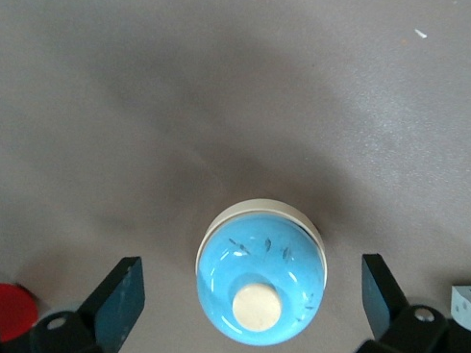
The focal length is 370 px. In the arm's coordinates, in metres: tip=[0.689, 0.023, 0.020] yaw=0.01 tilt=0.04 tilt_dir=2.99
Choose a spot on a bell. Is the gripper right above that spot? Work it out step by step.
Bell: at (260, 282)
Where the gripper would land: (252, 262)
Error right in the image ≈ 0.004 m
Error up in the image ≈ -0.002 m
Image right, in the arm's axes = (cos(yaw), sin(yaw)) = (cos(0.01), sin(0.01)) = (1.000, 0.010)
Image up, in the arm's axes = (-sin(yaw), cos(yaw)) = (-0.010, 1.000)
Move = error right × image right + error up × image up = 0.004 × (1.000, 0.010) + (-0.002) × (-0.010, 1.000) = (0.004, -0.002) m
Target = tip + move = (0.689, 0.023) + (0.004, -0.002) = (0.693, 0.021) m
Length of the move = √(0.004² + (-0.002)²) = 0.004 m
Lined up (within 0.02 m)? 0.004 < 0.02, so yes
